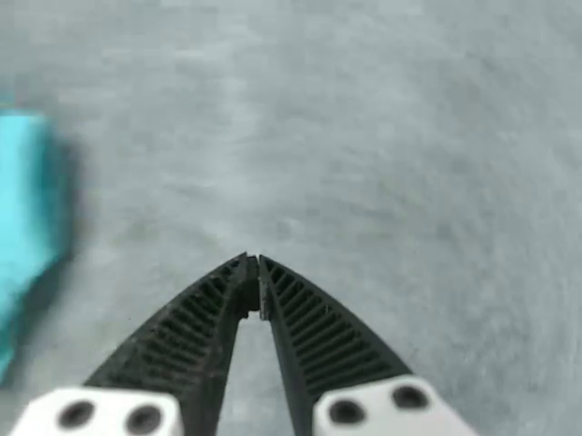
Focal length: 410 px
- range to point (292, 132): 188 mm.
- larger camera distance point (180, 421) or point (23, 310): Point (23, 310).
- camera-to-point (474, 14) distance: 207 mm.
